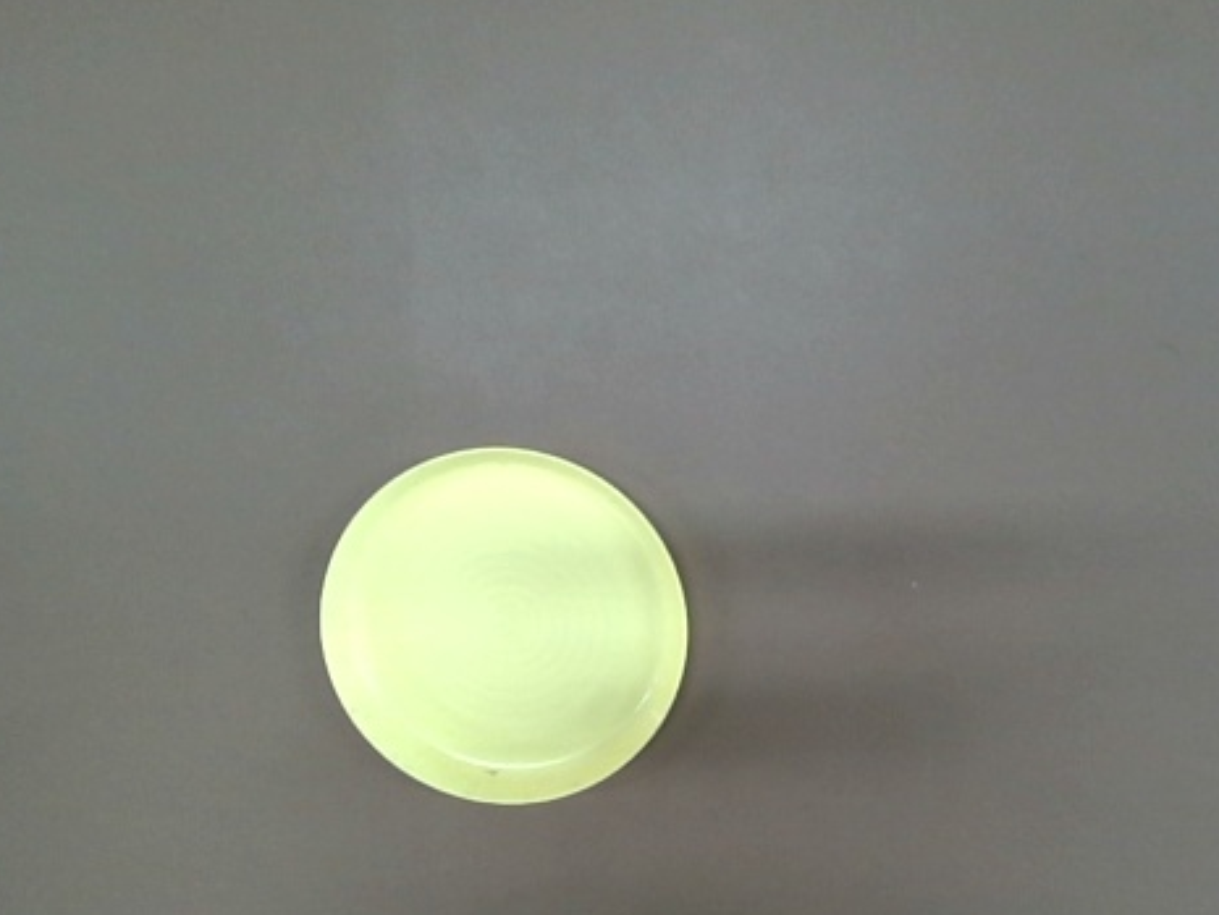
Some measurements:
> Is the yellow plate at pixel <504, 617> small enough across to fit a 8 cm opening?
no
> I'd like the distance from the camera to the yellow plate at pixel <504, 617>. In centimeters, please. Round it.
53 cm
